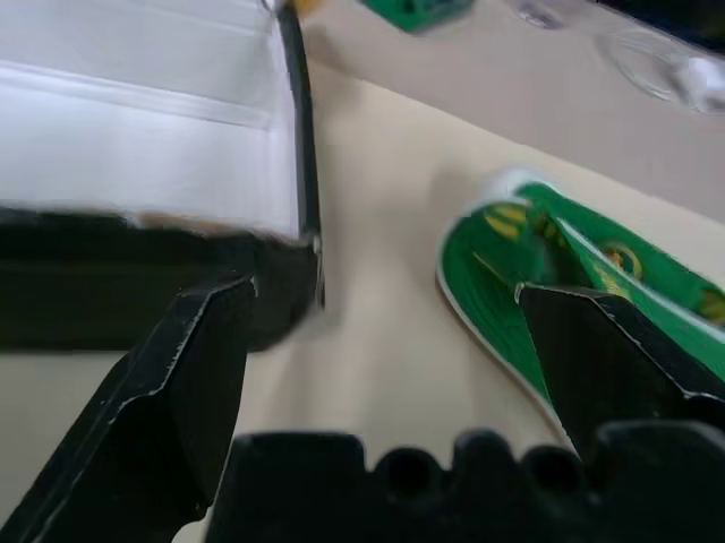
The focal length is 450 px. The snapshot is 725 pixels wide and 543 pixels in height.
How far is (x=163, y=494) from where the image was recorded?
0.203 ft

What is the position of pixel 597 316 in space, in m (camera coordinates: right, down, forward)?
(0.040, 0.007, 0.073)

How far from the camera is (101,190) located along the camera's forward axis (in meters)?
0.18

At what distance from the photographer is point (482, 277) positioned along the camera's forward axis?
7.22 inches

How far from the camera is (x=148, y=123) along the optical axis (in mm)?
210

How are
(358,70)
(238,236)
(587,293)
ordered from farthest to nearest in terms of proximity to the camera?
(358,70) → (238,236) → (587,293)

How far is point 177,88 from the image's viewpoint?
20.8 cm

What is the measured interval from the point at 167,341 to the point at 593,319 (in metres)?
0.07

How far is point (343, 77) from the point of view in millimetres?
274

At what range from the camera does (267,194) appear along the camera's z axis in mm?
205

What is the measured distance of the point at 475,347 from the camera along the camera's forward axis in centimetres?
18.9

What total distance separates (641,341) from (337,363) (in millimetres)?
115

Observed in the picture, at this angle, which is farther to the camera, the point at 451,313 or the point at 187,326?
the point at 451,313

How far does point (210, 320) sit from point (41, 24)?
0.609 feet

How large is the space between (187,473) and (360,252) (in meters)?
0.14

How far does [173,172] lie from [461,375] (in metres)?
0.15

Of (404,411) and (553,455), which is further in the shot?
(404,411)

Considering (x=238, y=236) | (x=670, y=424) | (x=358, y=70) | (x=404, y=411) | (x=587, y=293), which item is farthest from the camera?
(x=358, y=70)

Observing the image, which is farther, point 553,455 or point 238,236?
point 238,236

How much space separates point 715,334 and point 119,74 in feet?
0.85

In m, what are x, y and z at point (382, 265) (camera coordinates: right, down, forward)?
(0.011, -0.003, 0.199)

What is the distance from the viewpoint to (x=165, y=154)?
0.20m

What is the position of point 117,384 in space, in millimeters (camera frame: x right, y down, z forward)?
(-32, 15, 59)
